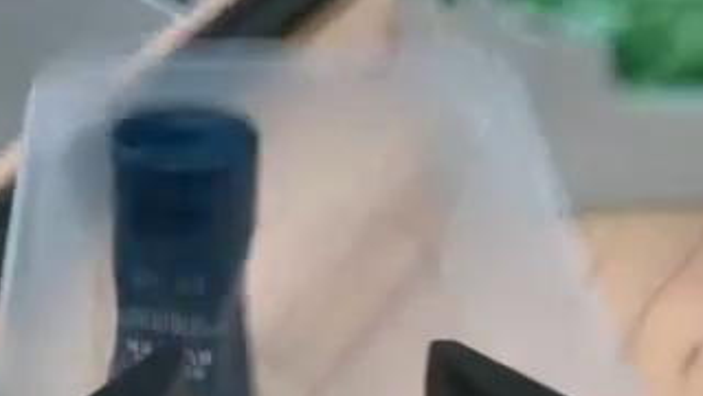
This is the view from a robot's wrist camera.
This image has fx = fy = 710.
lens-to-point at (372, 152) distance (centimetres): 22.6
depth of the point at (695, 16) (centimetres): 26.3
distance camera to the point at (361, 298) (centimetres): 22.3
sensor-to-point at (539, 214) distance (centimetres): 18.1
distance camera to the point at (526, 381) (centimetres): 9.1
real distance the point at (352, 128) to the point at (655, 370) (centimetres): 11.5
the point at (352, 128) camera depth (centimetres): 21.8
